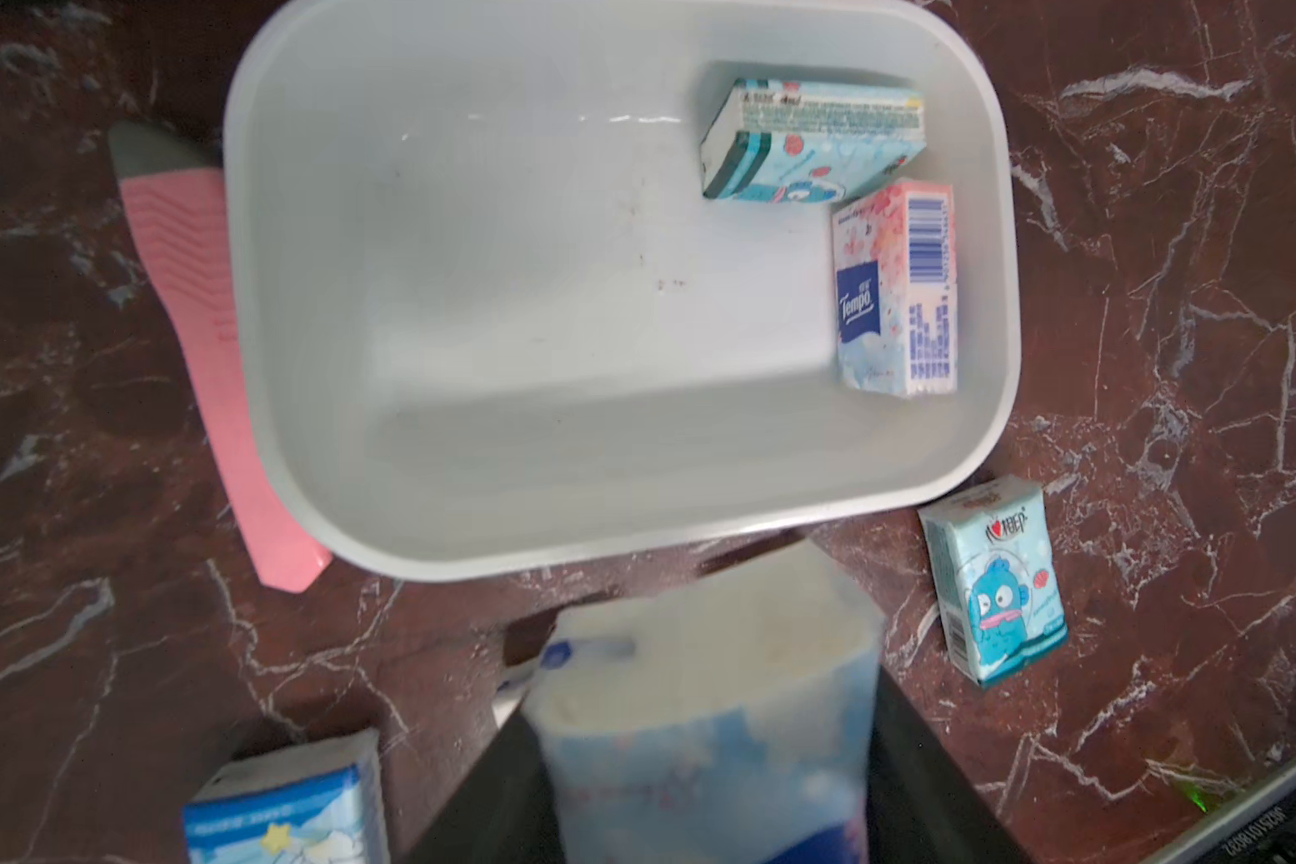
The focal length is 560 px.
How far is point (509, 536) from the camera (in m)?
0.174
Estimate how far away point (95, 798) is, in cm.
19.6
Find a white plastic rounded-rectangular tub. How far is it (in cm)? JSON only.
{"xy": [542, 378], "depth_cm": 22.5}
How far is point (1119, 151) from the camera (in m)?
0.298
